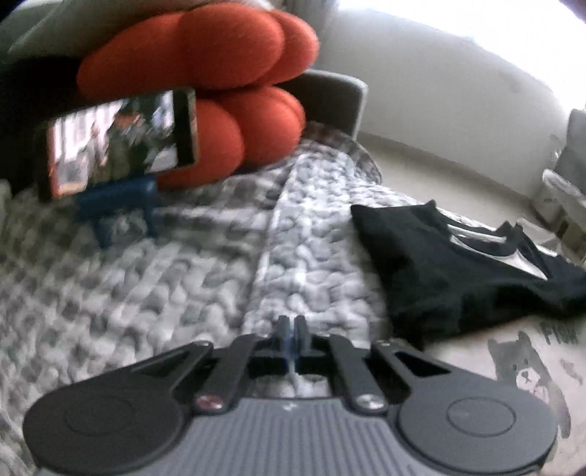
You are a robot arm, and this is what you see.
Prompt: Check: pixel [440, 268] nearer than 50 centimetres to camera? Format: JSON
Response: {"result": true}

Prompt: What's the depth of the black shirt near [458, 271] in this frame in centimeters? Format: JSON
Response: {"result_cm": 21.4}

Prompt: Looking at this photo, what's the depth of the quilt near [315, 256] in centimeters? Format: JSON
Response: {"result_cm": 21.7}

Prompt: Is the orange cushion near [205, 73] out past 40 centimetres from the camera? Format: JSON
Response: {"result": false}

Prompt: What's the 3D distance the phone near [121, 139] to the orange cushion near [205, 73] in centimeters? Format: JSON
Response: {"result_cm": 12.7}

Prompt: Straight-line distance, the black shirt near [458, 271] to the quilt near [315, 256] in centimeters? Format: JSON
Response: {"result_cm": 13.3}

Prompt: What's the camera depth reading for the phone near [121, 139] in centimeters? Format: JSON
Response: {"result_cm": 18.8}

